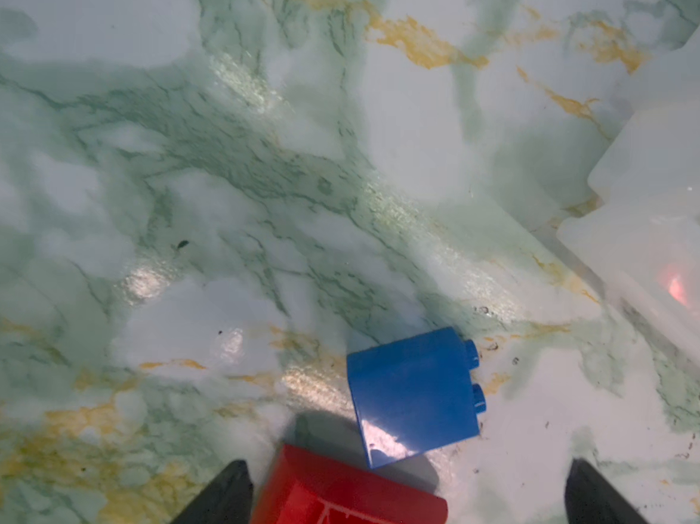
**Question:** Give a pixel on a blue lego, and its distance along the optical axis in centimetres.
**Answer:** (413, 400), 12.8 centimetres

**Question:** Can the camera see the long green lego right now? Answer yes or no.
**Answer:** No.

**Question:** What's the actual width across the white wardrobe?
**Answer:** This photo doesn't show any white wardrobe.

